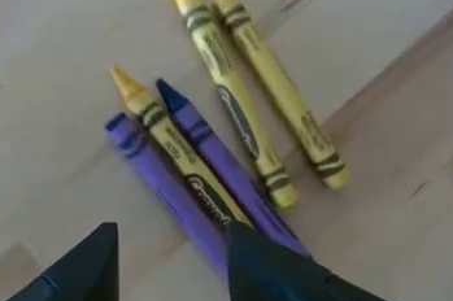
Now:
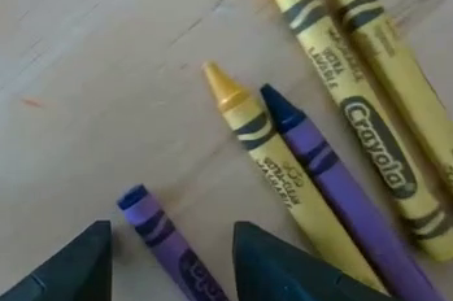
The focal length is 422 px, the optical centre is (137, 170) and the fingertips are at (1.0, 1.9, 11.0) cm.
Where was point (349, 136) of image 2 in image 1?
[224, 113]
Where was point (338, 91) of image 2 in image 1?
[216, 78]
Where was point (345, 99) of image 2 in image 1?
[218, 85]
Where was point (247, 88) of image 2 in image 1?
[144, 83]
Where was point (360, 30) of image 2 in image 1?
[235, 32]
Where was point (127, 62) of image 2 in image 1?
[64, 56]
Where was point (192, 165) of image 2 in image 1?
[106, 140]
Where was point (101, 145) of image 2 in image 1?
[44, 120]
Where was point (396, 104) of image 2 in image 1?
[263, 85]
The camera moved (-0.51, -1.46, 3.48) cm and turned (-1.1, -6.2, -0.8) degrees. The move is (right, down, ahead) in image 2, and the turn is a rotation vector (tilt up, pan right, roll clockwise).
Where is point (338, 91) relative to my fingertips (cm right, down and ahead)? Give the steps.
Match in image 1: (216, 78)
Lens distortion: small
Corrected for the turn = (216, 78) rotated by (1.1, 6.2, 0.8) degrees = (266, 68)
Disparity in x = 266 - 338 = -72 px
Pixels from centre = 266 - 137 = 129 px
Depth = (focal length * move right - pixels from centre * move ahead) / disparity = (422 * (-0.51) - 129 * 3.48) / (-72) = (-215.22 - 448.92) / (-72) = -664.14 / (-72) = 9.2 cm
Right of the camera = (x - centre x) * depth / focal length = (338 - 137) * 9.2 / 422 = 4.4 cm
Down from the camera = (y - centre y) * depth / focal length = (91 - 170) * 9.2 / 422 = -1.7 cm
From the fingertips = (right, down, depth) - fingertips = (4.4, -1.7, 9.2) - (1.0, 1.9, 11.0) = (3.4, -3.6, -1.8) cm
Would closing now pinch that exact spot? no
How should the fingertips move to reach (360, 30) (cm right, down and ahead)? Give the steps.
Match in image 1: (235, 32)
Lens distortion: small
Corrected for the turn = (235, 32) rotated by (1.1, 6.2, 0.8) degrees = (287, 20)
Disparity in x = 287 - 360 = -73 px
Pixels from centre = 287 - 137 = 150 px
Depth = (focal length * move right - pixels from centre * move ahead) / disparity = (422 * (-0.51) - 150 * 3.48) / (-73) = (-215.22 - 522) / (-73) = -737.22 / (-73) = 10.1 cm
Right of the camera = (x - centre x) * depth / focal length = (360 - 137) * 10.1 / 422 = 5.3 cm
Down from the camera = (y - centre y) * depth / focal length = (30 - 170) * 10.1 / 422 = -3.4 cm
From the fingertips = (right, down, depth) - fingertips = (5.3, -3.4, 10.1) - (1.0, 1.9, 11.0) = (4.3, -5.3, -0.9) cm
Would closing now pinch that exact spot? no
